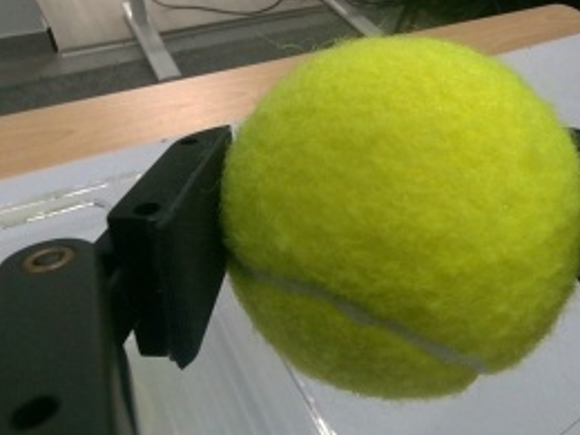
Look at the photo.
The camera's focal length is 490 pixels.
Give me the range from the camera to the tennis ball at pixel (404, 213).
[A] 22.4cm
[B] 12.9cm
[C] 38.9cm
[D] 7.4cm
Answer: D
Give me the range from the camera to point (416, 18).
[A] 129.0cm
[B] 200.1cm
Answer: B
Give me the range from the camera to point (445, 340).
[A] 7.8cm
[B] 4.0cm
[C] 15.4cm
Answer: A
Give me the range from the camera to point (322, 152).
[A] 4.2cm
[B] 8.0cm
[C] 15.2cm
[D] 2.2cm
Answer: B
Give me the range from the camera to point (139, 326).
[A] 35.8cm
[B] 8.8cm
[C] 17.7cm
[D] 4.3cm
Answer: B
